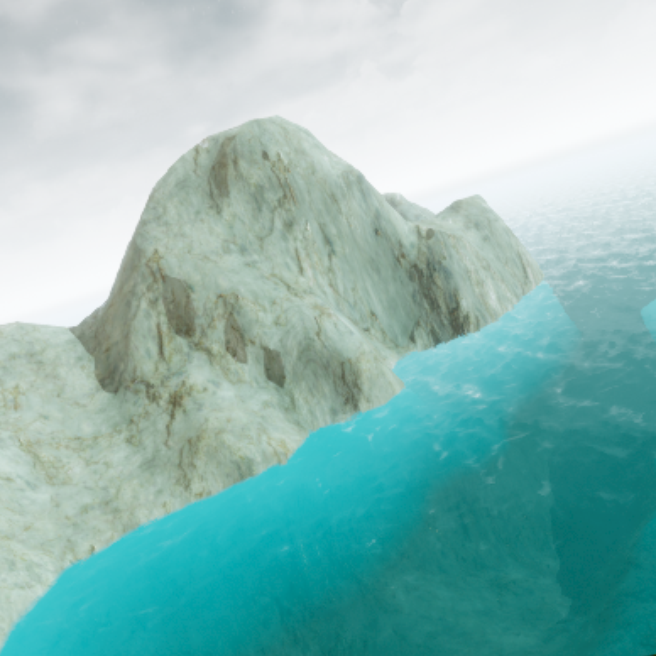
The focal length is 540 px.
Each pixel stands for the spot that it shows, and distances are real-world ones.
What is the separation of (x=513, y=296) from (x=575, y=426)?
8.36 metres

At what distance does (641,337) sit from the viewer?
5644 centimetres

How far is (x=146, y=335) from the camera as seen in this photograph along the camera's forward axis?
78.3 feet

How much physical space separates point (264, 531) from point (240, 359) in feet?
24.8

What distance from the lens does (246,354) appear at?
76.4ft

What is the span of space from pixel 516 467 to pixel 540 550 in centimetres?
384

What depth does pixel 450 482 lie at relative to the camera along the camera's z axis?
23460 millimetres

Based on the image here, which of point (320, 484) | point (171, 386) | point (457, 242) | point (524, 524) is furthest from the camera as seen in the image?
point (457, 242)

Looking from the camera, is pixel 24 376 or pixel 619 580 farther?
pixel 24 376

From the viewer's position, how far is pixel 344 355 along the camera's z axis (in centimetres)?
2388

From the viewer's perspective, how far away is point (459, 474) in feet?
77.6

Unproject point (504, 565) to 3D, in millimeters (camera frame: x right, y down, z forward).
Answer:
(7603, 10260, 22179)

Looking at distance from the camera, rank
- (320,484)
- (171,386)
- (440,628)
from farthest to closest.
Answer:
(171,386) > (320,484) > (440,628)

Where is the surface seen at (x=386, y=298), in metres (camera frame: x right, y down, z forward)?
(3.09, -1.43, 29.42)

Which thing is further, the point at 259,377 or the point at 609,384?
the point at 609,384

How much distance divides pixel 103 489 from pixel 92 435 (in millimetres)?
3073

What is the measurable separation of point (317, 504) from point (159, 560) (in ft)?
19.0

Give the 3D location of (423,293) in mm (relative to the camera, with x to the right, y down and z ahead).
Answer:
(5119, -1707, 29696)

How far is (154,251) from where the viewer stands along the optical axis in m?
25.8

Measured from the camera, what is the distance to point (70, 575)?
54.0 ft

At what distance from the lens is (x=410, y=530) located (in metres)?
20.4

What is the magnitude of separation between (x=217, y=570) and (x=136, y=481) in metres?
4.58

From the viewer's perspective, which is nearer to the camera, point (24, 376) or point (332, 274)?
point (24, 376)
